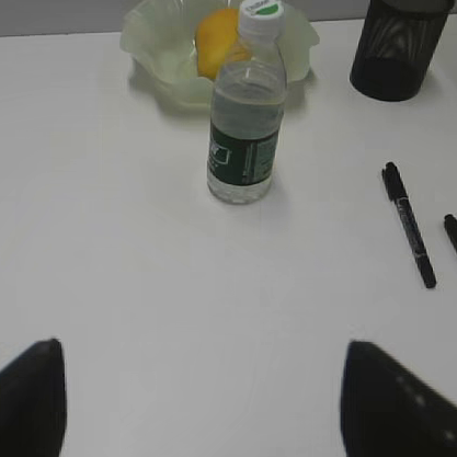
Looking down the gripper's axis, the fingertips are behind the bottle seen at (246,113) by 0.32 m.
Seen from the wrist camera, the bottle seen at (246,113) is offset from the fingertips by 0.04 m right.
